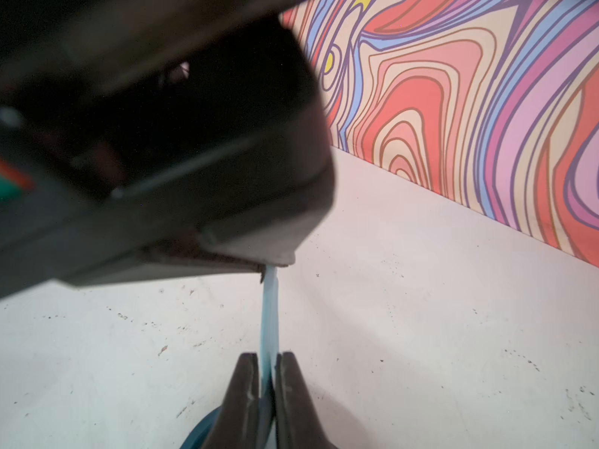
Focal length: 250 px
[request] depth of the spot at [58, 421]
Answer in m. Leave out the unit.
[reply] 0.188
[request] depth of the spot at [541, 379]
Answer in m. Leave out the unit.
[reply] 0.303
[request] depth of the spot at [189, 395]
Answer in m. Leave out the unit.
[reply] 0.220
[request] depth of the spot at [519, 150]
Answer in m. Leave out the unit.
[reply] 0.437
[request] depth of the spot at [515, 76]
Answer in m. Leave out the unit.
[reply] 0.402
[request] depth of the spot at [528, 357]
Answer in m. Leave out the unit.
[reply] 0.317
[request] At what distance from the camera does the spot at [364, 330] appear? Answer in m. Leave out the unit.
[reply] 0.297
